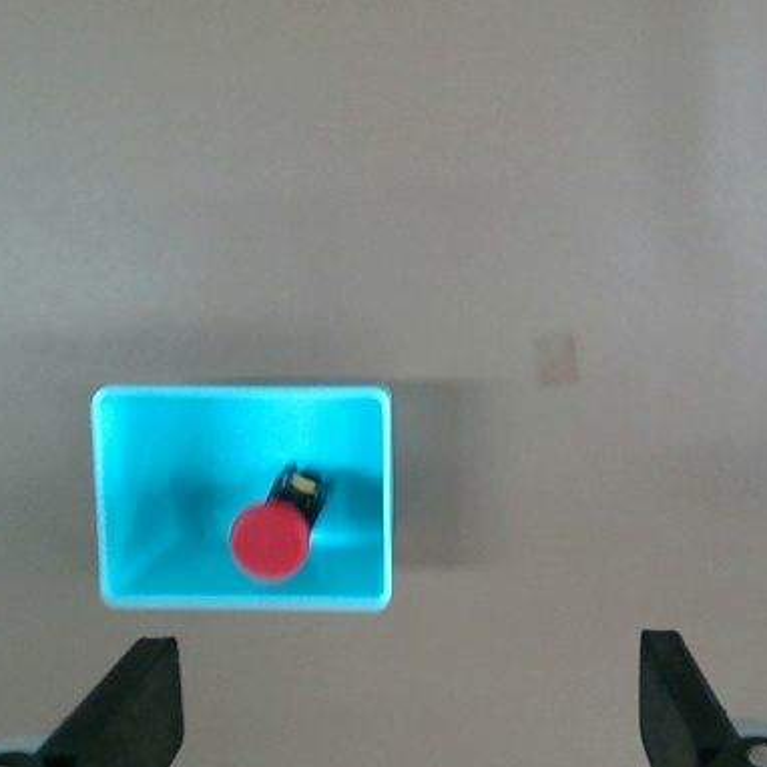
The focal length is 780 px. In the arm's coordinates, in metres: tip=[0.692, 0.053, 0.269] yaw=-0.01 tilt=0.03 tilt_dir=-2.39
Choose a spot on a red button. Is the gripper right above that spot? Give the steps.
Red button: at (268, 535)
Spot straight below the gripper: (458, 413)
Offset right in the image: about -0.089 m
Offset up in the image: about -0.042 m
Image right, in the arm's axes = (cos(yaw), sin(yaw)) = (cos(-0.01), sin(-0.01)) = (1.000, -0.010)
Image up, in the arm's axes = (-sin(yaw), cos(yaw)) = (0.010, 1.000)
Move = offset right * image right + offset up * image up = -0.089 * (1.000, -0.010) + (-0.042) * (0.010, 1.000) = (-0.089, -0.041) m
New position = tip + move = (0.692, 0.053) + (-0.089, -0.041) = (0.603, 0.012) m
Distance to move = sqrt((-0.089)^2 + (-0.041)^2) = 0.098 m
Lined up (within 0.02 m)? 0.098 >= 0.02, so no
